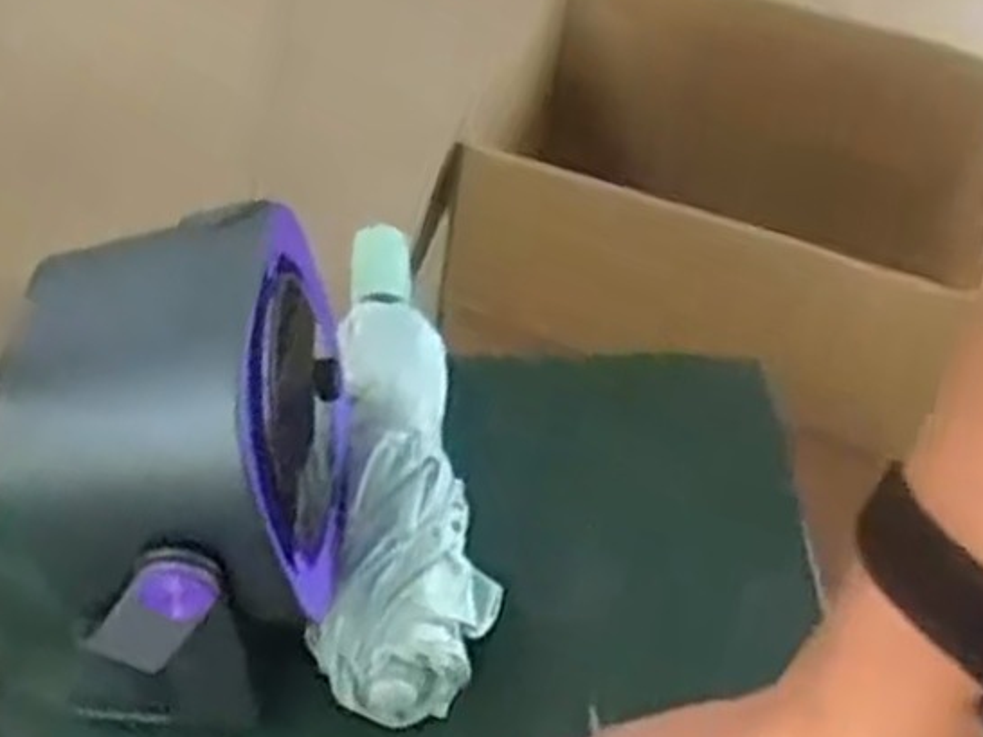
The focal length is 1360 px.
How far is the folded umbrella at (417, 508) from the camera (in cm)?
66.5
